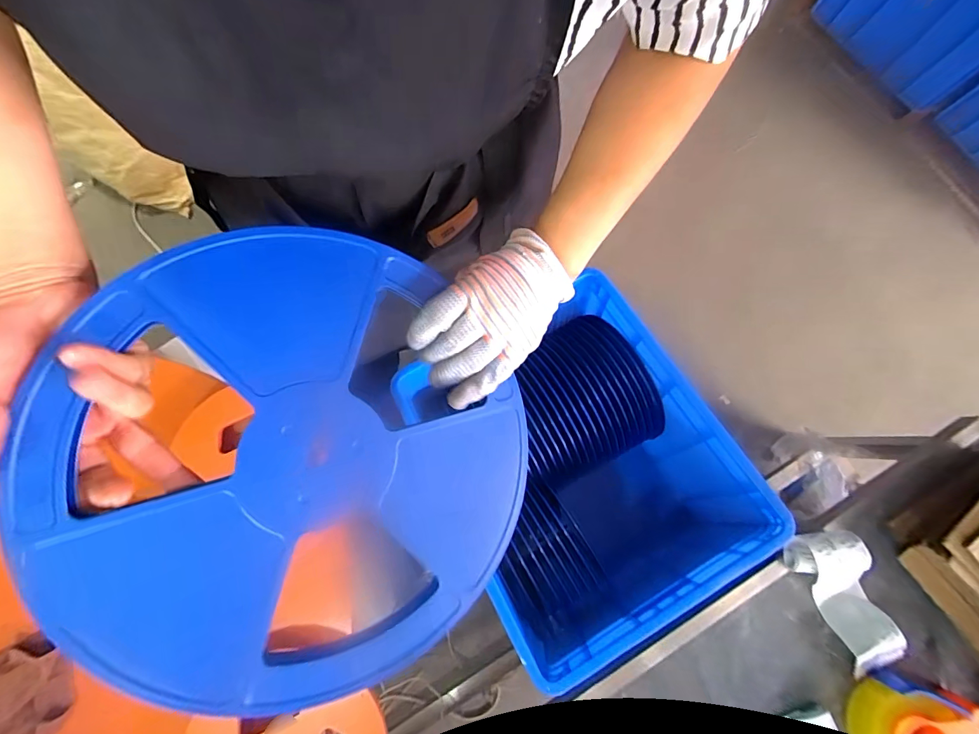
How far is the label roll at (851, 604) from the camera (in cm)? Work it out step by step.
Opposite edges: (805, 533), (888, 665)
Actual span ≈ 24.3 cm
Span in the image = √((888 − 805)² + (665 − 533)²) = 156 px
Focal length ≈ 420 px
Depth = focal length × actual span ÷ span in the image = 420 × 24.3 ÷ 156 = 65.4 cm
